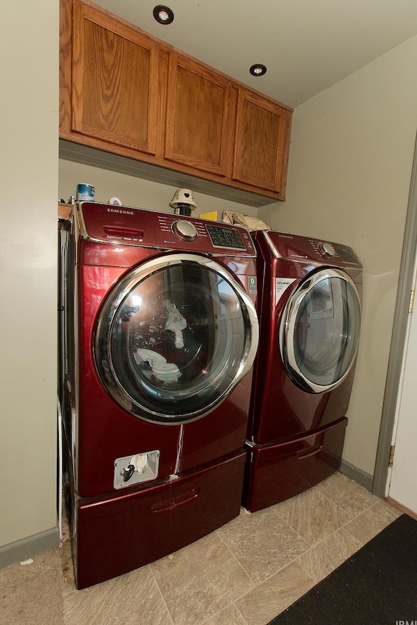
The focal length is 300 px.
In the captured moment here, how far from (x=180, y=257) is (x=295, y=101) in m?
1.80

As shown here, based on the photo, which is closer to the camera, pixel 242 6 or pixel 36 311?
pixel 36 311

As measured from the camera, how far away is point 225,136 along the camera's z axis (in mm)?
1881

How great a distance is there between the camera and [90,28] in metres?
1.41

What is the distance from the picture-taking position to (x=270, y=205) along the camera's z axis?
2405 millimetres

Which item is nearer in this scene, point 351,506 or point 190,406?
point 190,406

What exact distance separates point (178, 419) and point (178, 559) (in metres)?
0.63

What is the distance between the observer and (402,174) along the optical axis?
156 centimetres

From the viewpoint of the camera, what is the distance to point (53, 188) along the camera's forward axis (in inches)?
43.1

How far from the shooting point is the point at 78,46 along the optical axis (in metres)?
1.39

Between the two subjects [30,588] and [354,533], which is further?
[354,533]

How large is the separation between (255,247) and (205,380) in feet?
2.02

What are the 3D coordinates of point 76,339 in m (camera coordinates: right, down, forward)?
(-0.44, 0.09, 1.00)

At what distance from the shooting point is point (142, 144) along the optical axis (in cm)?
161

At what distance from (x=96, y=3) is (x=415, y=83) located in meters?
1.60

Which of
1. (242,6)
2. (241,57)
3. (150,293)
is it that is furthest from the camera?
(241,57)

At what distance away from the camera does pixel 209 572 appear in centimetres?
120

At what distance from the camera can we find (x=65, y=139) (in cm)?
143

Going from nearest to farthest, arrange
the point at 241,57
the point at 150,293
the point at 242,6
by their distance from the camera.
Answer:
the point at 150,293
the point at 242,6
the point at 241,57

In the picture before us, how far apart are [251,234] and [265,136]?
1091mm

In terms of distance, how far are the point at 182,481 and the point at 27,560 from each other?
2.27 ft

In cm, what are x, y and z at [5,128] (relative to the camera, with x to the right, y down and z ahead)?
(-68, -62, 101)

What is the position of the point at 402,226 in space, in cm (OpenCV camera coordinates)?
(102, -45, 156)
